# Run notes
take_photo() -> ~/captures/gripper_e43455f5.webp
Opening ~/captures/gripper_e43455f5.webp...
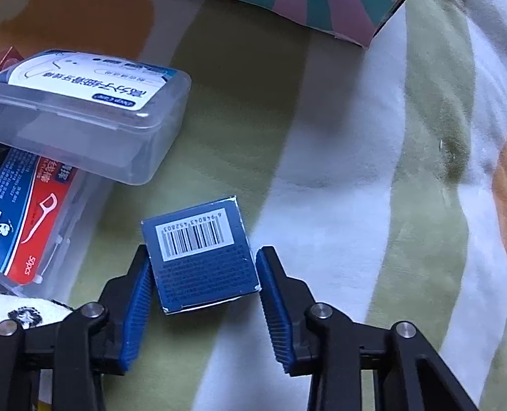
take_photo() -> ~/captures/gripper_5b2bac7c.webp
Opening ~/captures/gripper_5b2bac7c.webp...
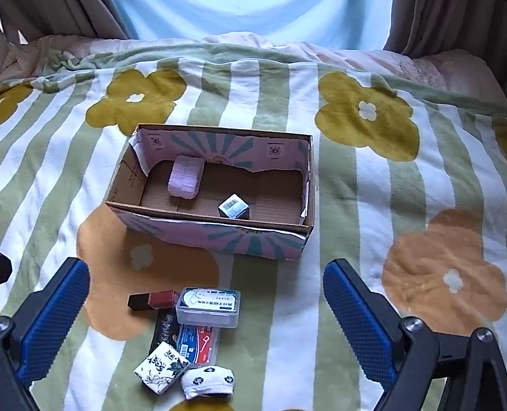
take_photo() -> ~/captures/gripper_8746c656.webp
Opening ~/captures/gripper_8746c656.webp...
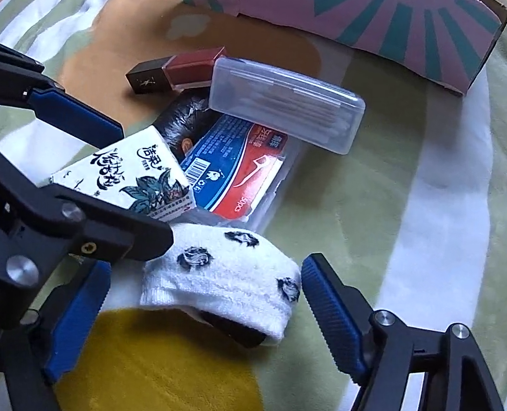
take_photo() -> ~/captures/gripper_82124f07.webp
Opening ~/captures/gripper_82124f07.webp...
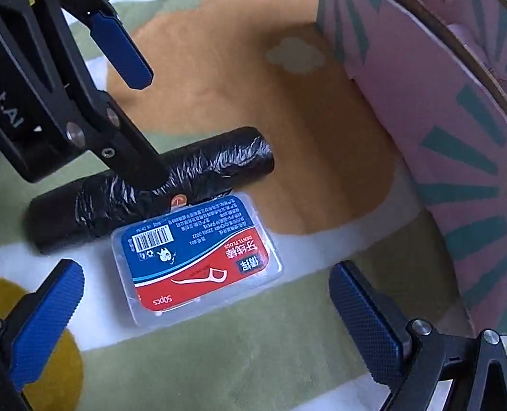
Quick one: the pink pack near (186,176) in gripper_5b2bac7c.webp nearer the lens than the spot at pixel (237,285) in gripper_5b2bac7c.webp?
no
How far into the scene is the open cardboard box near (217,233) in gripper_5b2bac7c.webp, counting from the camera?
The depth at the open cardboard box near (217,233) in gripper_5b2bac7c.webp is 17.2 in.
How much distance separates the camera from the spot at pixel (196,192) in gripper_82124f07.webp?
The estimated depth of the spot at pixel (196,192) in gripper_82124f07.webp from the camera is 6.3 in.
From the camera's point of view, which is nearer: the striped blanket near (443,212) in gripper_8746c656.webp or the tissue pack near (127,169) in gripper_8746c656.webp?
Between the striped blanket near (443,212) in gripper_8746c656.webp and the tissue pack near (127,169) in gripper_8746c656.webp, the one more in the foreground is the tissue pack.
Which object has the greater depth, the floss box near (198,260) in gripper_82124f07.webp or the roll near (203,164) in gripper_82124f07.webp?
Of the pair the floss box near (198,260) in gripper_82124f07.webp and the roll near (203,164) in gripper_82124f07.webp, the one farther out is the roll.
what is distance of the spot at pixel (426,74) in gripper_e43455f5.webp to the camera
Looking through the camera, the spot at pixel (426,74) in gripper_e43455f5.webp is about 6.6 in away.
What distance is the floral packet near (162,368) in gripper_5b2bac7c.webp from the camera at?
The distance from the camera to the floral packet near (162,368) in gripper_5b2bac7c.webp is 12.9 in.
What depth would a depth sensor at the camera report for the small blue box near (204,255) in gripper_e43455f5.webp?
The small blue box near (204,255) in gripper_e43455f5.webp has a depth from the camera of 4.1 in.
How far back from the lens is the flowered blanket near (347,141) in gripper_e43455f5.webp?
The range from the camera to the flowered blanket near (347,141) in gripper_e43455f5.webp is 6.0 in.
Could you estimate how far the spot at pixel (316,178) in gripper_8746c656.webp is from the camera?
The spot at pixel (316,178) in gripper_8746c656.webp has a depth from the camera of 6.9 in.
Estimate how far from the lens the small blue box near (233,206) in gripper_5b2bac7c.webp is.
Measured from the camera, the small blue box near (233,206) in gripper_5b2bac7c.webp is 19.2 in away.
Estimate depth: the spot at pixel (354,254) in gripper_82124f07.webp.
The image puts the spot at pixel (354,254) in gripper_82124f07.webp at a depth of 6.7 in.
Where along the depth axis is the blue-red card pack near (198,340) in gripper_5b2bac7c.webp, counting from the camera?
The depth of the blue-red card pack near (198,340) in gripper_5b2bac7c.webp is 14.9 in.
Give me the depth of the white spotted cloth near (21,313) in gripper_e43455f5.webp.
The camera sees the white spotted cloth near (21,313) in gripper_e43455f5.webp at a depth of 3.2 in.
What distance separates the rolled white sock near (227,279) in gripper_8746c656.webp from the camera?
The distance between the camera and the rolled white sock near (227,279) in gripper_8746c656.webp comes out to 4.3 in.
